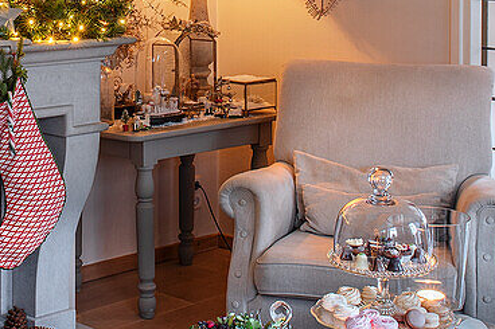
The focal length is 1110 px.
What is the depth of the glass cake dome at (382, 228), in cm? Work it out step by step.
Edges: (380, 166), (380, 274)
True size ≈ 27.4 cm
Size in pixels = 274 - 166 = 108 px
Depth = focal length × true size / size in pixels = 1110 × 27.4 / 108 = 281.6 cm
